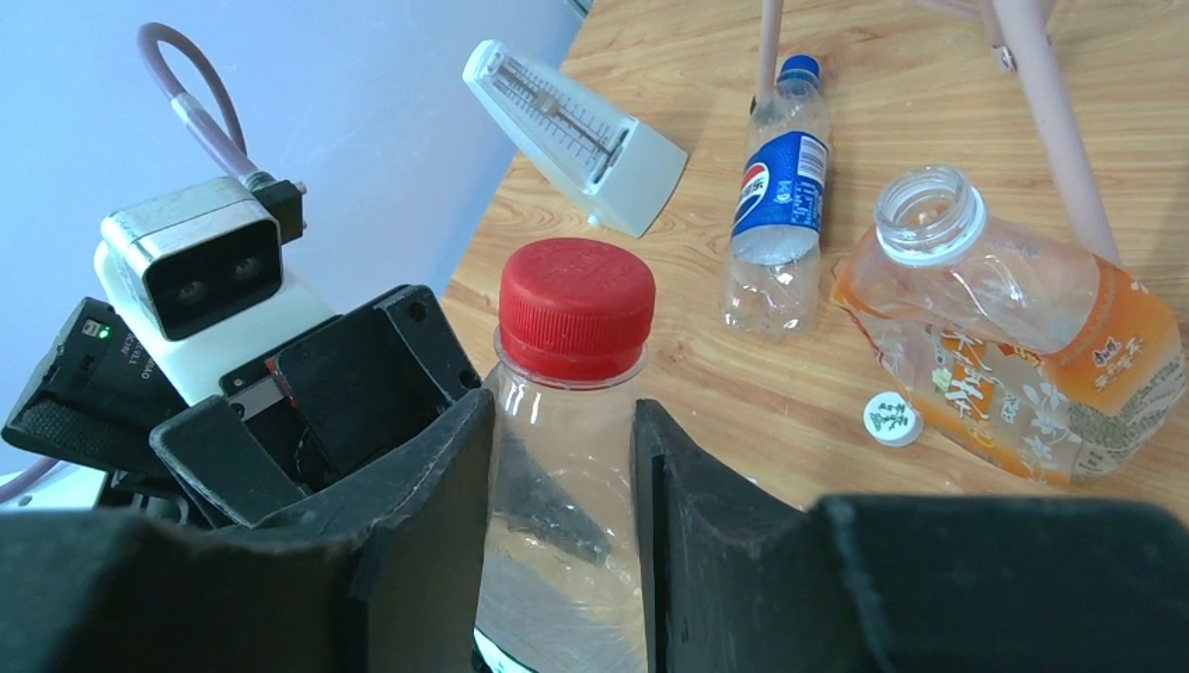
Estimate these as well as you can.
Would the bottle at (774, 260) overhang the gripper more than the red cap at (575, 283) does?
yes

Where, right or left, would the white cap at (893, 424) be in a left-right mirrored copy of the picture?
left

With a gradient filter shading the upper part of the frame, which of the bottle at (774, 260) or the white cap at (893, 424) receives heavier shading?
the bottle

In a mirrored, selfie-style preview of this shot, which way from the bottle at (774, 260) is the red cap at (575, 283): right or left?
right

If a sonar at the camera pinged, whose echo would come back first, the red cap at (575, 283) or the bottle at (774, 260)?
the red cap

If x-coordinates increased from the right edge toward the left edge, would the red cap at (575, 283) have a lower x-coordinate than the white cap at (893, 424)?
no

